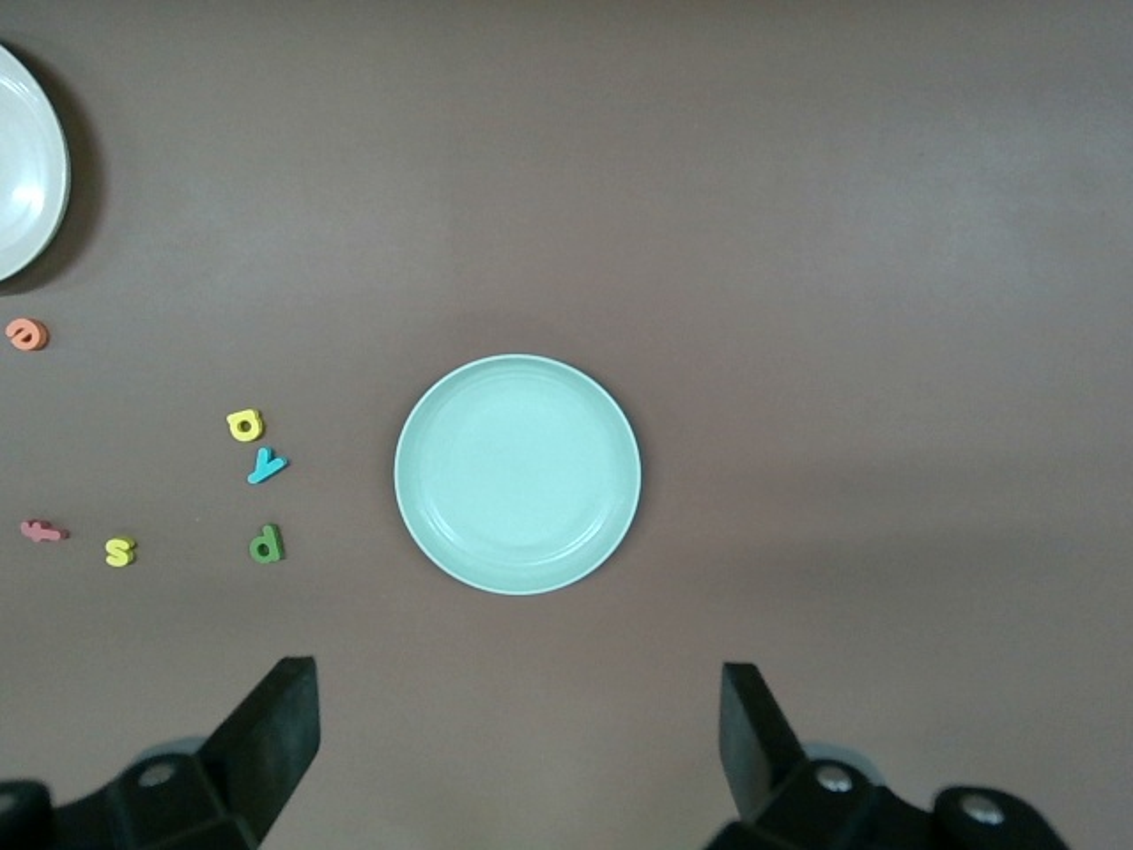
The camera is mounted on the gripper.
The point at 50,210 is 2.2 cm above the tabletop.
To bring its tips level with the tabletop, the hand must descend 41.1 cm.
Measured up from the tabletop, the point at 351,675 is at 0.0 cm.
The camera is 56.4 cm above the tabletop.
